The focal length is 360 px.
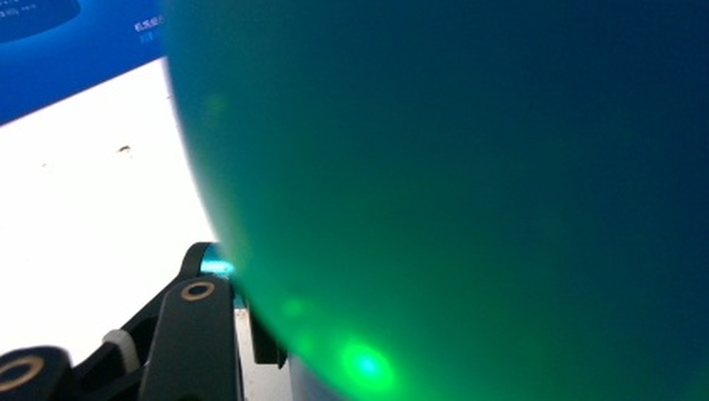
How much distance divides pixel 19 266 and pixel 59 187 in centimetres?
4.9

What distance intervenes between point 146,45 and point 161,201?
16.2 centimetres

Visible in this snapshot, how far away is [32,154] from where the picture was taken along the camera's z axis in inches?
8.39

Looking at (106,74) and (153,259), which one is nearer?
(153,259)

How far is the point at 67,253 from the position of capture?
0.17m

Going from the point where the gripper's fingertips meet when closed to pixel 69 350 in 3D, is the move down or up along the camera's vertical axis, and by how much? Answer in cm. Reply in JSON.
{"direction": "down", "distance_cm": 5.5}

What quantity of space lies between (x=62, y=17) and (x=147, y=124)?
88 millimetres

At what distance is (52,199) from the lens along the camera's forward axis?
0.635 ft

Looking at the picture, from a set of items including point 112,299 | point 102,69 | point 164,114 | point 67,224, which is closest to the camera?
point 112,299

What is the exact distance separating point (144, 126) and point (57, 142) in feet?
0.16

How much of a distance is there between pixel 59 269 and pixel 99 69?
172 mm

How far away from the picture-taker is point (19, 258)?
170 millimetres

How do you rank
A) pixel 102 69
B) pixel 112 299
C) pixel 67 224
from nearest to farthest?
pixel 112 299 < pixel 67 224 < pixel 102 69

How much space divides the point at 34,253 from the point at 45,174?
0.06 meters

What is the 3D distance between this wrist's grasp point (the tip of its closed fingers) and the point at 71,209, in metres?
0.18

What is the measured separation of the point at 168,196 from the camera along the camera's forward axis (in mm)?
200

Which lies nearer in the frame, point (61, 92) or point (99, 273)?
point (99, 273)

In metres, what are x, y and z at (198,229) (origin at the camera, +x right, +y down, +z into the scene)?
(-0.081, 0.015, 0.188)

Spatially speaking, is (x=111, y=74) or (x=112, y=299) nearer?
(x=112, y=299)

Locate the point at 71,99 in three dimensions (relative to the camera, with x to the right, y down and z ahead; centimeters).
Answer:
(-19.5, -6.9, 24.9)

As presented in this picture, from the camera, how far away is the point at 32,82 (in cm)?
24.0

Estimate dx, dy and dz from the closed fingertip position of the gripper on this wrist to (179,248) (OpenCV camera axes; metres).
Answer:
(-0.095, 0.017, 0.068)

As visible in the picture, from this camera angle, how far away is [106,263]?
17.2 centimetres

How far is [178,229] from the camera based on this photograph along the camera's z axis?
187mm

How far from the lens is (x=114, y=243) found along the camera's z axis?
0.18 metres

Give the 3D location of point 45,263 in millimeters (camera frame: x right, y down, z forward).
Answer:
(-145, 30, 169)
